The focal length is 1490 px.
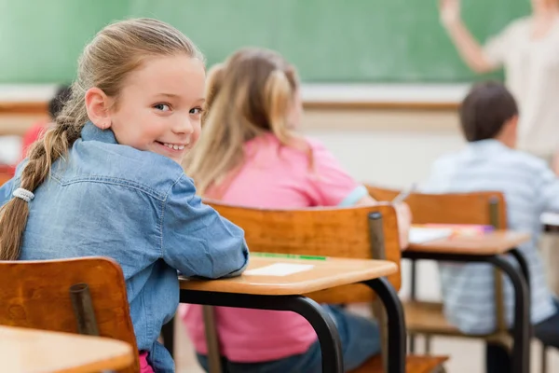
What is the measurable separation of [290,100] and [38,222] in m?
1.51

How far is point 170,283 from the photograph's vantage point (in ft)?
7.73

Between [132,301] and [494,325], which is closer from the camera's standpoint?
[132,301]

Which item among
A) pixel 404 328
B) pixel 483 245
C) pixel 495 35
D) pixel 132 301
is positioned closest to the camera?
pixel 132 301

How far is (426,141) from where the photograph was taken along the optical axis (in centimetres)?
775

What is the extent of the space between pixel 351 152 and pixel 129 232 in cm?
587

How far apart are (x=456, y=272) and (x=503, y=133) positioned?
0.59 meters

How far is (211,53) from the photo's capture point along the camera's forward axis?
828 centimetres

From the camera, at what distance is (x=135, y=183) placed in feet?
7.31

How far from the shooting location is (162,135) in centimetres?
243

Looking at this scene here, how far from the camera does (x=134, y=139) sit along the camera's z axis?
2416 mm

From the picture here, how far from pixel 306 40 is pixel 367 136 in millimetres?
616

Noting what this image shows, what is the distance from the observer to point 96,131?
2.43m

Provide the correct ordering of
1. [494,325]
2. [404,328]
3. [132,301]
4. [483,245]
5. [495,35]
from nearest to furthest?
[132,301]
[404,328]
[483,245]
[494,325]
[495,35]

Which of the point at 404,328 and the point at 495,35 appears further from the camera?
the point at 495,35

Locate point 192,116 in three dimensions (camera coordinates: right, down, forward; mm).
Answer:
(-145, -117, 2493)

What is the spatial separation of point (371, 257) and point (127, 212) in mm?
1028

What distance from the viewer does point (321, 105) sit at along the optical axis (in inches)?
316

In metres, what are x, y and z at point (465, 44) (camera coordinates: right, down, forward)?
(0.94, -0.72, 7.59)

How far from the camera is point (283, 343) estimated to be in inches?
134

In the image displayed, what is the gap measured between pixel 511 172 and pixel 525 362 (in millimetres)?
895

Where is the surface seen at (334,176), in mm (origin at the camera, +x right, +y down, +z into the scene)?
(131, -23, 3586)

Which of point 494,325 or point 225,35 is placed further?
point 225,35
